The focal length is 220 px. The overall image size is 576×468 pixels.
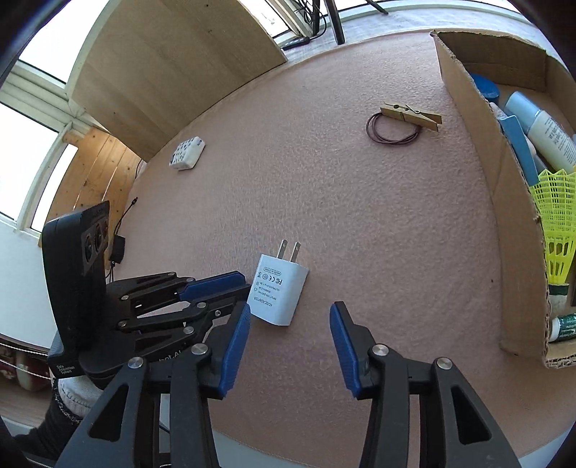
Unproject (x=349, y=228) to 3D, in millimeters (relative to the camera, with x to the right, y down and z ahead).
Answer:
(45, -17, 165)

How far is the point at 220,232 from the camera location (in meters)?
0.25

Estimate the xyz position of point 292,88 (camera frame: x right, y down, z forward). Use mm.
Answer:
(4, -241, 267)

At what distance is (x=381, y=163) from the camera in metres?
0.16

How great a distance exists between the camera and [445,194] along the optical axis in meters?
0.13

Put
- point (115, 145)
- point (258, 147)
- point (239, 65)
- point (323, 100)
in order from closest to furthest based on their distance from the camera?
1. point (323, 100)
2. point (258, 147)
3. point (239, 65)
4. point (115, 145)

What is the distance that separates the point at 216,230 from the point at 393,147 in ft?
0.68

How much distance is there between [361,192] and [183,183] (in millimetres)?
313

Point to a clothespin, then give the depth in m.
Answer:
(410, 116), 0.145 m

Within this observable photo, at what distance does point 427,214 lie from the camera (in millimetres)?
134

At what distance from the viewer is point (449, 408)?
0.140 feet

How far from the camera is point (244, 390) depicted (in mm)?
171

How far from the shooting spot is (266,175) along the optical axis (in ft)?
0.76

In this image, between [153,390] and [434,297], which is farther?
[434,297]

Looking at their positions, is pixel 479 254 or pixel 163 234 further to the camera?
pixel 163 234

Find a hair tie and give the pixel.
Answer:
(391, 133)

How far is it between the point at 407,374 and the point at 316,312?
0.10 meters

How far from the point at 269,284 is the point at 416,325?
0.11 m

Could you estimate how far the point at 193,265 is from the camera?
0.848 ft
